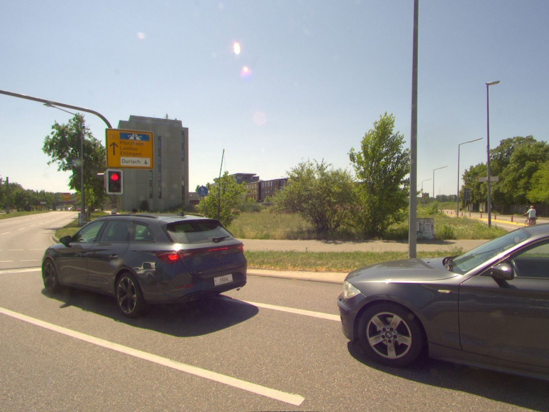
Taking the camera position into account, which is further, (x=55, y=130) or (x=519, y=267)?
(x=55, y=130)

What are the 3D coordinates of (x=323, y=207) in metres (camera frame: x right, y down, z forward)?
(2.41, 0.06, 16.53)

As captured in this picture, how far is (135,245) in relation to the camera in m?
4.92

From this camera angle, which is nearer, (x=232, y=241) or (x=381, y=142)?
(x=232, y=241)

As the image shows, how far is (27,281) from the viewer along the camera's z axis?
758cm

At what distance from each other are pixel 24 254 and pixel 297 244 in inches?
412

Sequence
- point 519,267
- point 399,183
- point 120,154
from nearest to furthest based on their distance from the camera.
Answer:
1. point 519,267
2. point 120,154
3. point 399,183

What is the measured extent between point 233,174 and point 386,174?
31.1 feet

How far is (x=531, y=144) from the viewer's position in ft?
188

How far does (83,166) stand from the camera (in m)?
30.8

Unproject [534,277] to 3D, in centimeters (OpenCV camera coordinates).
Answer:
(308, 82, 388)

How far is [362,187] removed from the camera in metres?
19.2

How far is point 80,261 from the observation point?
5.69 meters

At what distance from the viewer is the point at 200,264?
4.65 meters

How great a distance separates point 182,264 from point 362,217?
1445cm

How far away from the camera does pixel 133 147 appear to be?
545 inches

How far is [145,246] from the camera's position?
4.81 metres

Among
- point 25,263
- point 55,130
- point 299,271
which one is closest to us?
point 299,271

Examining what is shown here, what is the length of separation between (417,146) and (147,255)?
23.7 ft

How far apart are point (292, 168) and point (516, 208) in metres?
64.5

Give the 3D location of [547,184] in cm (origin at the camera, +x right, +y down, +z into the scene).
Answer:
(4019, -297, 4830)

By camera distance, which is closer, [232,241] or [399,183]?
[232,241]

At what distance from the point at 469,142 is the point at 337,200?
28.6 m
